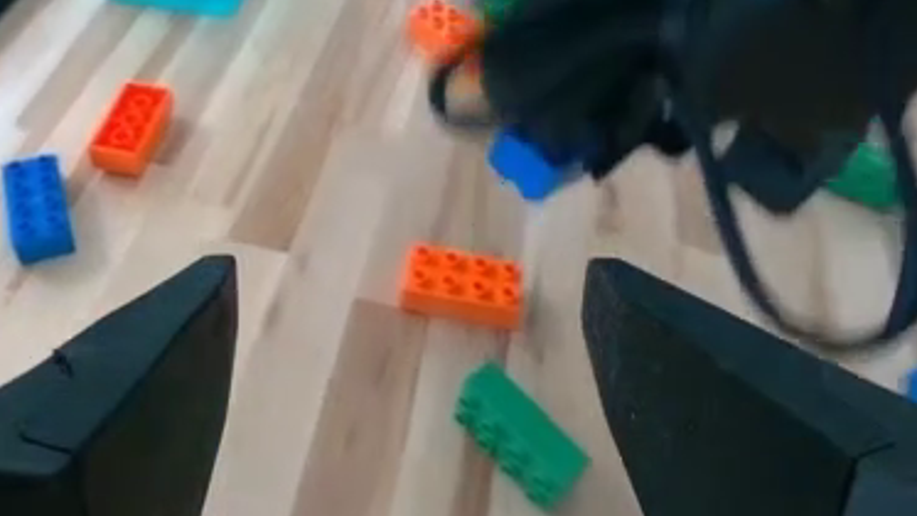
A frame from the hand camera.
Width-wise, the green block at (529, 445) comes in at 3 cm.
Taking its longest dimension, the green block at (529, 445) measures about 6 cm.
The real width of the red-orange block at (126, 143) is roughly 4 cm.
